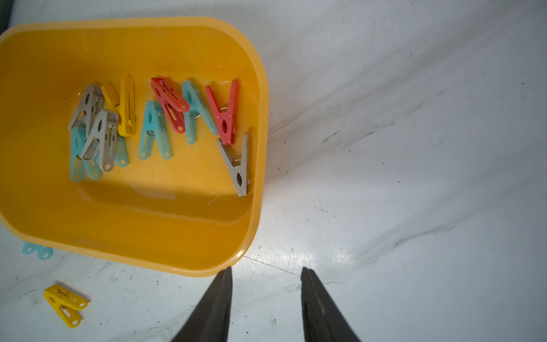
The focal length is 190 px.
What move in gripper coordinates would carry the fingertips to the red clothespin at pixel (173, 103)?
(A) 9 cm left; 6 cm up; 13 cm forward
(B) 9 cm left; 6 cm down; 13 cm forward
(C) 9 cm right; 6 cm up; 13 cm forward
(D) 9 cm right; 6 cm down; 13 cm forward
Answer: (A)
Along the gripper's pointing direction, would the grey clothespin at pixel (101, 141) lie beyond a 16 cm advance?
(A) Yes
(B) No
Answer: (B)
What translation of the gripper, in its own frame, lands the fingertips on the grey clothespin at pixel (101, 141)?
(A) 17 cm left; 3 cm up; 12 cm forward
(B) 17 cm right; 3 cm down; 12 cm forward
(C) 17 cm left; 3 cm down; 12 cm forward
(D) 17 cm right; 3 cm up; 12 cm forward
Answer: (A)
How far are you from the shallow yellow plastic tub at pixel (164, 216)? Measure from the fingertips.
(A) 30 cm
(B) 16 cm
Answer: (B)
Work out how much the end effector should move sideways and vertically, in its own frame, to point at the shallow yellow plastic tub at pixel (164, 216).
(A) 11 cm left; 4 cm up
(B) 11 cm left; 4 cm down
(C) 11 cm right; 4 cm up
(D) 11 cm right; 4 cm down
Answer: (B)
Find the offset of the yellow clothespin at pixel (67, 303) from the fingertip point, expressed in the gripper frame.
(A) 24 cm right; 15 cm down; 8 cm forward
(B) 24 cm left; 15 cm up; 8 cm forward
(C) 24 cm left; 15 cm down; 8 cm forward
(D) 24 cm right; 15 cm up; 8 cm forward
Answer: (C)
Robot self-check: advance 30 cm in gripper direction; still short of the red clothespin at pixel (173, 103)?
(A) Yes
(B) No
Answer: (B)
